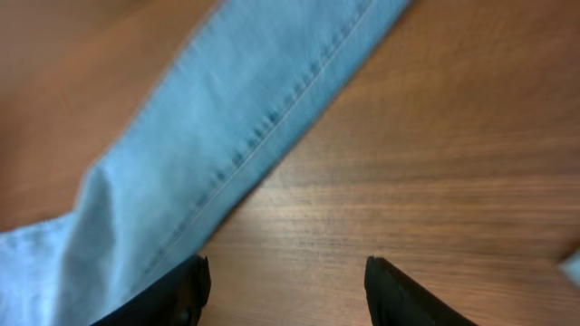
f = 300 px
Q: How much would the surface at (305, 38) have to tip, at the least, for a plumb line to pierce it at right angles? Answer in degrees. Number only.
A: 1
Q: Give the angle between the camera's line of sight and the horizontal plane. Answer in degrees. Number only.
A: 58
